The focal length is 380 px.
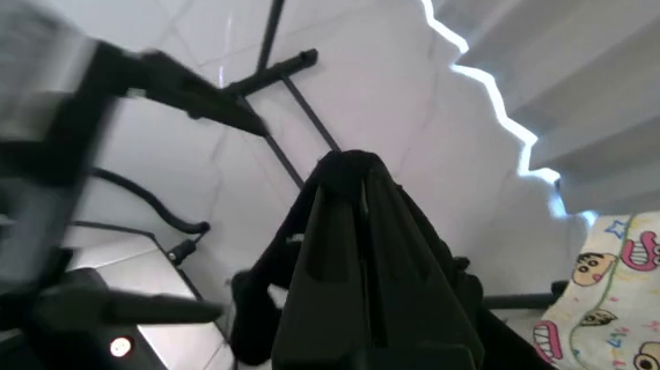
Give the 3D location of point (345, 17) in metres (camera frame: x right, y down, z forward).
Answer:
(0.047, -0.530, 1.167)

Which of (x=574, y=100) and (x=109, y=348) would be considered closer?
(x=109, y=348)

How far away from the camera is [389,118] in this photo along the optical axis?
43.52 inches

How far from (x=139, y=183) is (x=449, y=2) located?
1.10 meters

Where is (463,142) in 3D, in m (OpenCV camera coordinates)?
(0.411, -0.133, 1.165)

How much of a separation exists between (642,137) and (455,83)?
514 millimetres

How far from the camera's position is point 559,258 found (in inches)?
45.27

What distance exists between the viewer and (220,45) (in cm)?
99.2

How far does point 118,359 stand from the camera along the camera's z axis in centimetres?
51.3

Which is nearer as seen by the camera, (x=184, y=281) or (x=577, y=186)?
(x=184, y=281)

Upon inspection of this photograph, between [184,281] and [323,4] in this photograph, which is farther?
[323,4]

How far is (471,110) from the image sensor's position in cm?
121.2

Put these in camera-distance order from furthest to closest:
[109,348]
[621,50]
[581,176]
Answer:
[581,176], [621,50], [109,348]

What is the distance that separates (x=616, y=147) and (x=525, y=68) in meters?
0.34

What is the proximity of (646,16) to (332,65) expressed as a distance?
0.76 meters

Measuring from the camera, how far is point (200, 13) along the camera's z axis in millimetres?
1001

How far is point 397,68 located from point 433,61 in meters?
0.14

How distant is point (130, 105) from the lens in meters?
0.87

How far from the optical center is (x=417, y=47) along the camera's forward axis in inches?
47.94

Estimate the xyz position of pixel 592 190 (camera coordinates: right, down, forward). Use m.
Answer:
(0.777, 0.015, 1.121)

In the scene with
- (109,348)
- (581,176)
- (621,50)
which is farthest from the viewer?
(581,176)

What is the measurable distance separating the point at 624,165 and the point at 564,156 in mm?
146

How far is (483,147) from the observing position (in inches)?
46.56
